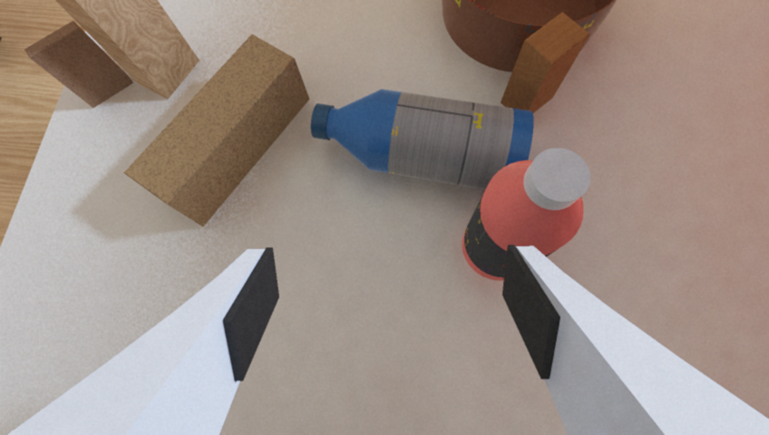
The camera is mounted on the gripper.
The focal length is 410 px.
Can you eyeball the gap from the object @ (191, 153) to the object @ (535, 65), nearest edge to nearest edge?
0.185 m.

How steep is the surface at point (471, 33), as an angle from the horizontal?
87°.

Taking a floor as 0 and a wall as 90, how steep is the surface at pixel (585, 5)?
0°.

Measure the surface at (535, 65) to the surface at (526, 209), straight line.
0.155 m.

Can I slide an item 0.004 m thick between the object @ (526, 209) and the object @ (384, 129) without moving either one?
Yes.

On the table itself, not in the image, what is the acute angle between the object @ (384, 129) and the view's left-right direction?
12°.

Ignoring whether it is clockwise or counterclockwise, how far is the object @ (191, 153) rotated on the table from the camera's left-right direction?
56°.

